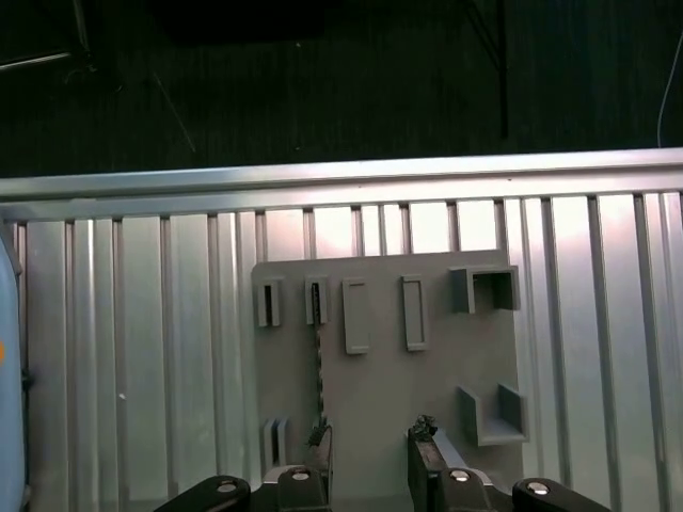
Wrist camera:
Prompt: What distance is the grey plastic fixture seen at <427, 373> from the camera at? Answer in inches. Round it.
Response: approx. 13 in

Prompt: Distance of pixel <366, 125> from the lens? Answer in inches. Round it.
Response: approx. 46 in

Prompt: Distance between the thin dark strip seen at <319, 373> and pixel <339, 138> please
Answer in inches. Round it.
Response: approx. 37 in

